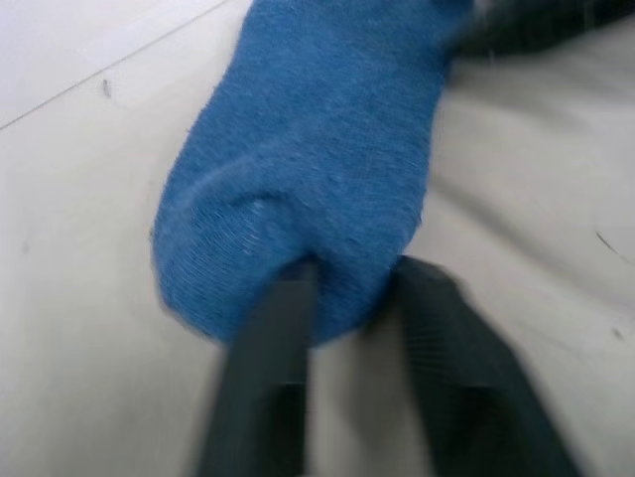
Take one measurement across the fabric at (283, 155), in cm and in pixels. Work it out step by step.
Physical size: about 7.7 cm
Opposite edges: (189, 133), (425, 189)
Size in the image = sqrt((425 - 189)^2 + (189 - 133)^2) = 243 px
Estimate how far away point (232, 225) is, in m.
0.097
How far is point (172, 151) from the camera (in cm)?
12.4
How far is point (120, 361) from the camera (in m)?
0.096
